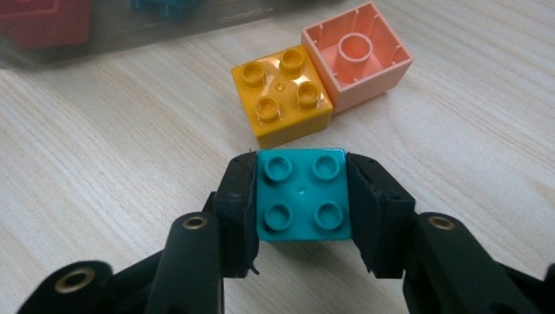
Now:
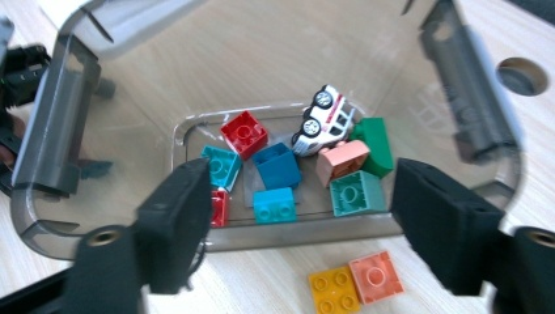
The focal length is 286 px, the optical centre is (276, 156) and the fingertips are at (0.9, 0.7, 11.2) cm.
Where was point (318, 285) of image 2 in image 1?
[249, 76]
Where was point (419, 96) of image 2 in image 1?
out of view
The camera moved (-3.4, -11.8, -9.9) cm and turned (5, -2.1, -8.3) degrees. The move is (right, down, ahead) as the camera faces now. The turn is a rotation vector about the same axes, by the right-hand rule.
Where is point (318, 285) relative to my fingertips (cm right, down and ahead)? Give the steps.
Match in image 1: (249, 76)
Lens distortion: small
Corrected for the turn = (249, 76) rotated by (-5, 2.1, 8.3) degrees = (270, 100)
Disparity in y = 100 − 285 = -185 px
Pixels from centre = 100 − 156 = -56 px
Depth = (focal length × move down − pixels from centre × move ahead) ÷ disparity = (286 × (-11.8) − (-56) × (-9.9)) ÷ (-185) = (-3374.8 − 554.4) ÷ (-185) = -3929.2 ÷ (-185) = 21.2 cm
Right of the camera = (x − centre x) × depth ÷ focal length = (318 − 276) × 21.2 ÷ 286 = 3.1 cm
Down from the camera = (y − centre y) × depth ÷ focal length = (285 − 156) × 21.2 ÷ 286 = 9.6 cm
From the fingertips = (right, down, depth) − fingertips = (3.1, 9.6, 21.2) − (0.9, 0.7, 11.2) = (2.2, 8.9, 10.0) cm
Between the fingers? no
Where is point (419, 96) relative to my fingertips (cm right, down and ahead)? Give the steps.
Match in image 1: out of view, so can't triangulate
Depth ≈ 19.5 cm
Right of the camera = (x − centre x) × depth ÷ focal length = (419 − 276) × 19.5 ÷ 286 = 9.8 cm
Down from the camera = (y − centre y) × depth ÷ focal length = (96 − 156) × 19.5 ÷ 286 = -4.1 cm
From the fingertips = (right, down, depth) − fingertips = (9.8, -4.1, 19.5) − (0.9, 0.7, 11.2) = (8.9, -4.8, 8.3) cm
Between the fingers? no
